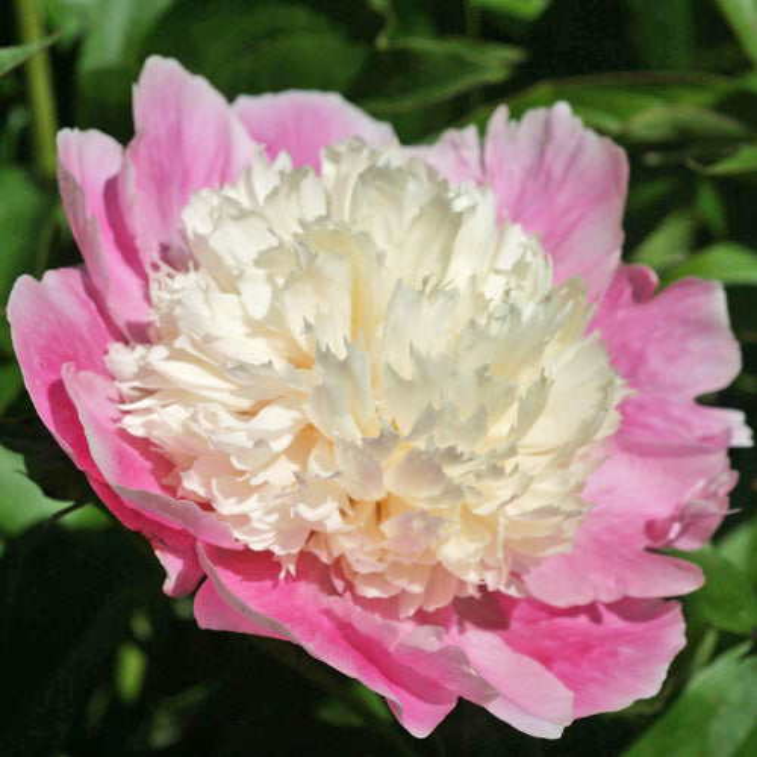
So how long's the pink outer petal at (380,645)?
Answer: 8.0 centimetres.
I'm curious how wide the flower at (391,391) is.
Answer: 15.9 centimetres.
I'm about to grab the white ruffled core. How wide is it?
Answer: 10.3 centimetres.
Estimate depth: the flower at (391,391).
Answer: 38.1 centimetres.
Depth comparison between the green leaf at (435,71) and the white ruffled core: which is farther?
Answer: The green leaf.
